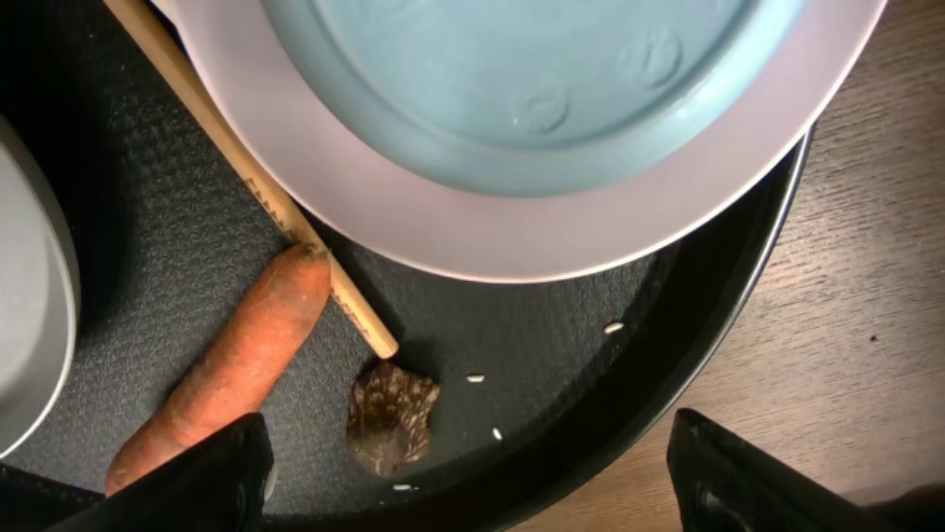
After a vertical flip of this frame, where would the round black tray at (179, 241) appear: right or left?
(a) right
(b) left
b
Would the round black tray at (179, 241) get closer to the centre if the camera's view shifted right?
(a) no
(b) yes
a
